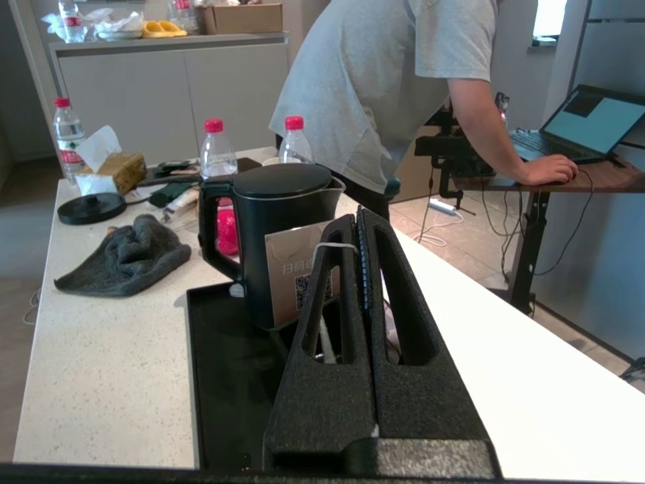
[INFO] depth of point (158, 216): 0.914 metres
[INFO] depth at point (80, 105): 1.937 metres
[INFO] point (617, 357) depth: 1.515 metres
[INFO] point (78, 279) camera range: 0.699 metres
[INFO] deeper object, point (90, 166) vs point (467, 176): point (467, 176)
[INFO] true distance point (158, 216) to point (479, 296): 0.657 metres
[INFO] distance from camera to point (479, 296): 0.609 metres
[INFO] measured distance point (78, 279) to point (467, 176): 0.982 metres
